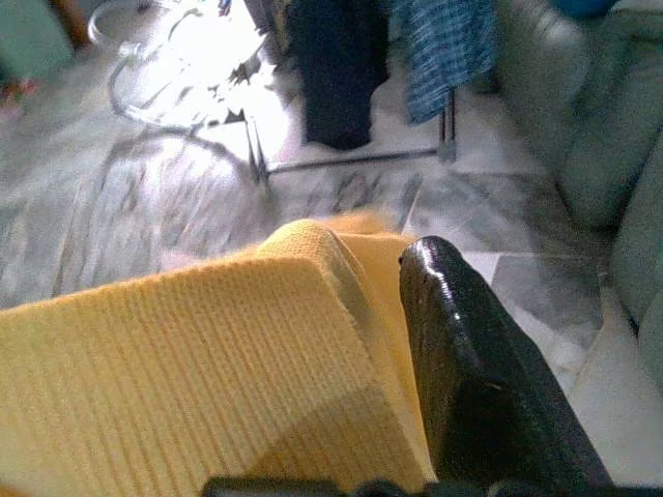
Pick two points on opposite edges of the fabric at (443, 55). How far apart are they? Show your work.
Actual size ≈ 13.8 cm
Opposite edges: (409, 61), (493, 48)
Size in pixels = √((493 − 409)² + (61 − 48)²) = 85 px
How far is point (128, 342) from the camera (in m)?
0.067
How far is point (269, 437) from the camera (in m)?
0.067
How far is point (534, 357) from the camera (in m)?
0.065
